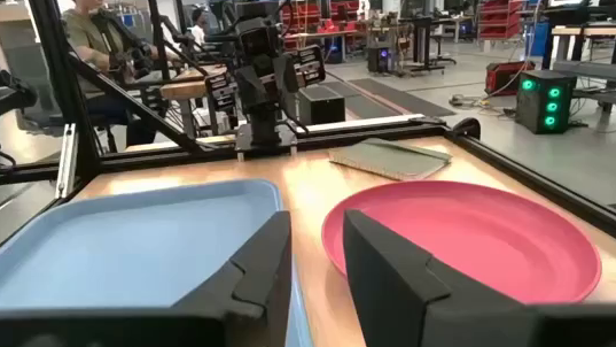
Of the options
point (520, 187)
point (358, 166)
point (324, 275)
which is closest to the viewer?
point (324, 275)

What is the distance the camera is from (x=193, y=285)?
1.261 ft

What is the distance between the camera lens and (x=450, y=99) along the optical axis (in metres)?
3.98

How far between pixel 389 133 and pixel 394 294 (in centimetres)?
74.9

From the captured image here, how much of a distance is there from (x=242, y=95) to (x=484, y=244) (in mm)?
396

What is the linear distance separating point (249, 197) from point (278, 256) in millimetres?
511

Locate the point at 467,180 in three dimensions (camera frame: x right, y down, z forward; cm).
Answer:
(24.3, 1.1, 58.3)

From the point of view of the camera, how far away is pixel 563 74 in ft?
9.99

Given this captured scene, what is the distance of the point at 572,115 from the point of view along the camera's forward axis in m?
3.42

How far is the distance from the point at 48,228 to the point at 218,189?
0.25 m

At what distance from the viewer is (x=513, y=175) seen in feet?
1.90

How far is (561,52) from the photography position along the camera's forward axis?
3423 mm

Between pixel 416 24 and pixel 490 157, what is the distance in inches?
209.57

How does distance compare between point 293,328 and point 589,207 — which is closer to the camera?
point 293,328

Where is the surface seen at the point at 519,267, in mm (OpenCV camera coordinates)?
(208, 92, 380)

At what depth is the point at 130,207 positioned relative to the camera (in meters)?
0.57

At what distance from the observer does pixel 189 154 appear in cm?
77.0

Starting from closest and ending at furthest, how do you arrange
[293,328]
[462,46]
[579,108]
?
[293,328] → [579,108] → [462,46]

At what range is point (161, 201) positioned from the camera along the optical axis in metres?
0.58

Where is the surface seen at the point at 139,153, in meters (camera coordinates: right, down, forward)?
(-0.370, -0.044, 0.795)

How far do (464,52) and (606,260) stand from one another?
6.28 meters

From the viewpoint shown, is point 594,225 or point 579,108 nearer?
point 594,225

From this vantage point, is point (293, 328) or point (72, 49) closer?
point (293, 328)
